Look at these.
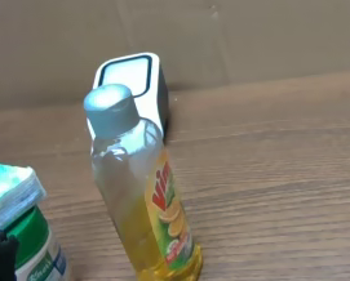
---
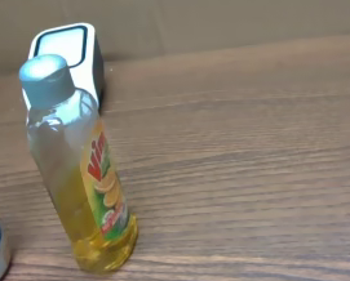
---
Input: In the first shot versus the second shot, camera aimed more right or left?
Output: Left
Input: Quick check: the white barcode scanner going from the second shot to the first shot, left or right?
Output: Right
